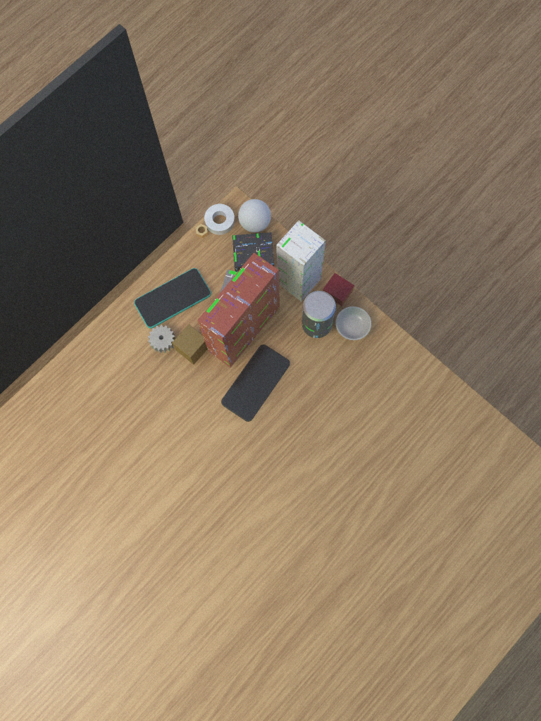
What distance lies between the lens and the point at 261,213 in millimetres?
1580

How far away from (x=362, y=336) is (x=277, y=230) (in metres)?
0.316

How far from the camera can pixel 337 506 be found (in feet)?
4.840

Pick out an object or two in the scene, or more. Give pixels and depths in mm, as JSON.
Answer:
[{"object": "can", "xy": [318, 314], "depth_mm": 1458}]

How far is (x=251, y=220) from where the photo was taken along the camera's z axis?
1.580 m

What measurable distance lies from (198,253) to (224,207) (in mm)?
122

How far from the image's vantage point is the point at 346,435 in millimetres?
1514

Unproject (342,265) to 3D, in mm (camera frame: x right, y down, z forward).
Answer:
(229, -300, 2293)

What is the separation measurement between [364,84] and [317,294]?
51.38 inches

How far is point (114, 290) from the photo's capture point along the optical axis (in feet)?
7.498

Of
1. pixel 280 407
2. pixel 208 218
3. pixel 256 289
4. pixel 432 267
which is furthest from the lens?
pixel 432 267

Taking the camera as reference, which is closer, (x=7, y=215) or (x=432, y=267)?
(x=7, y=215)

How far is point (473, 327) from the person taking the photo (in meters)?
2.231

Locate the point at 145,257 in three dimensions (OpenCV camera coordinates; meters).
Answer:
(-0.399, -0.329, 2.307)

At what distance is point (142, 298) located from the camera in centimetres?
159.5

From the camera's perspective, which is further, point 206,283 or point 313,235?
point 206,283

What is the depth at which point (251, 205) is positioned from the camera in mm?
1580

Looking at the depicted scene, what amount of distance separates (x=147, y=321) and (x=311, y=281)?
36.7 cm
